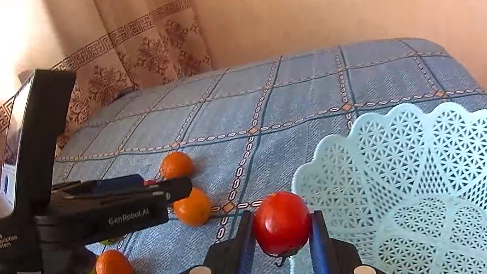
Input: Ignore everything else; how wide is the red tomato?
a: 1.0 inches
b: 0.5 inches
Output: a
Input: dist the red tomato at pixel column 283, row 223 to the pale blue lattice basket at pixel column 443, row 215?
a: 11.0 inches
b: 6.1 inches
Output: b
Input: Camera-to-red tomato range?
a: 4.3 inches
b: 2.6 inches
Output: a
